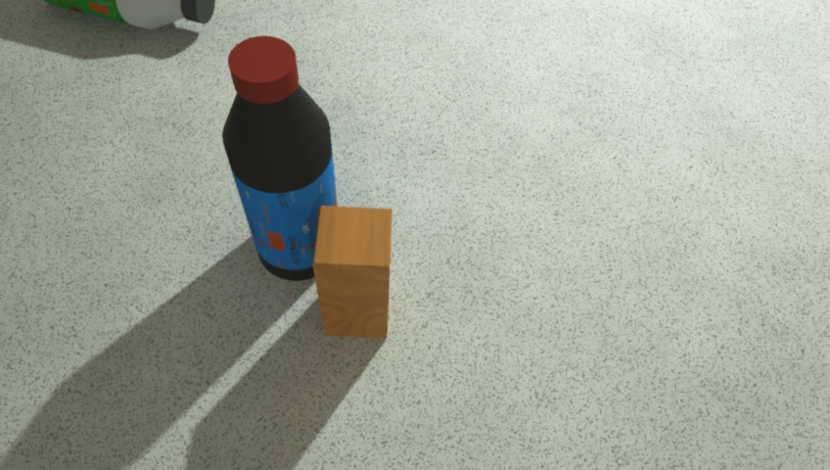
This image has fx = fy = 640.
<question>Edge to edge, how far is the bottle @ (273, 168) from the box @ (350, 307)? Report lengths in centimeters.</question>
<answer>1.0</answer>
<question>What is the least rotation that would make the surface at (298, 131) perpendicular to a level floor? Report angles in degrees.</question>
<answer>24</answer>
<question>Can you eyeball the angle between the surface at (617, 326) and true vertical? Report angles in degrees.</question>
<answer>90</answer>
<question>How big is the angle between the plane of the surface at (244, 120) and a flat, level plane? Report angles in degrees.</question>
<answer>66</answer>
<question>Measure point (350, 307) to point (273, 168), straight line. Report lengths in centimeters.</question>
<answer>9.1</answer>
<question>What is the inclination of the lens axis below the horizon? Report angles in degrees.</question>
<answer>58</answer>
